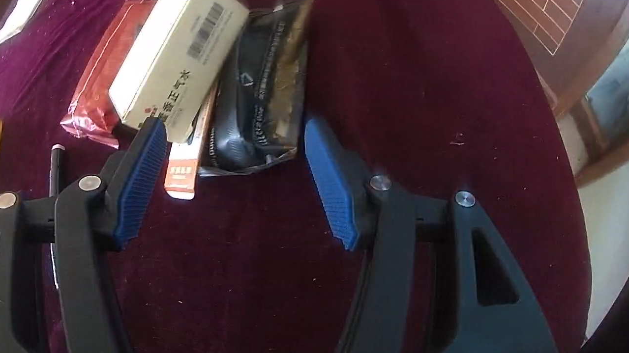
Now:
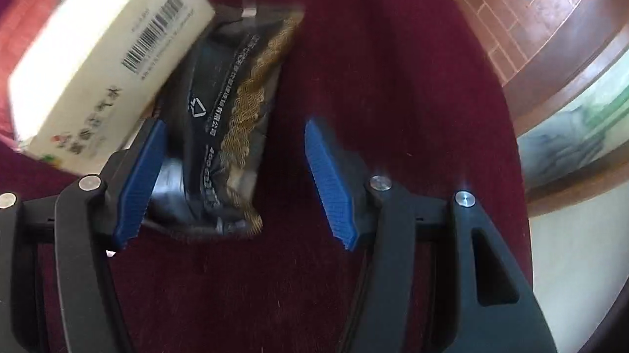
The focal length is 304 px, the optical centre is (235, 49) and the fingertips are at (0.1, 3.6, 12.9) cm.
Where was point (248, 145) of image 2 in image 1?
[290, 105]
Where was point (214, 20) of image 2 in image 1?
[249, 16]
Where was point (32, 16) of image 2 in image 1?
[117, 45]
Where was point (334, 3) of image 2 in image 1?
out of view
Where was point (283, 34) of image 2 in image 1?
[302, 16]
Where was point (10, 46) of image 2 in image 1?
[103, 70]
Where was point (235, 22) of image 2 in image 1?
[266, 15]
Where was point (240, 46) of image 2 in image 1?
[272, 32]
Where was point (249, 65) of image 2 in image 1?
[282, 45]
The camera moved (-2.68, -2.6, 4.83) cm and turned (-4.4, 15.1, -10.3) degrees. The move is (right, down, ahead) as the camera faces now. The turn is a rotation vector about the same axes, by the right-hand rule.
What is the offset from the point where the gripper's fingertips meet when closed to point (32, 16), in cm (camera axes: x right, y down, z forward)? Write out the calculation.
In image 1: (117, 45)
Lens distortion: too large to triangulate
Depth by eye ≈ 19.3 cm
Right of the camera ≈ -15.5 cm
Down from the camera ≈ -2.5 cm
Offset = (right, down, depth) - fingertips = (-15.5, -2.5, 19.3) - (0.1, 3.6, 12.9) = (-15.6, -6.1, 6.4) cm
Would closing now pinch that exact spot? no
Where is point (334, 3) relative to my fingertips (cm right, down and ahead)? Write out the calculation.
In image 1: out of view, so can't triangulate
Depth by eye ≈ 18.9 cm
Right of the camera ≈ 6.5 cm
Down from the camera ≈ -3.0 cm
Offset = (right, down, depth) - fingertips = (6.5, -3.0, 18.9) - (0.1, 3.6, 12.9) = (6.4, -6.6, 6.0) cm
Would closing now pinch that exact spot? no
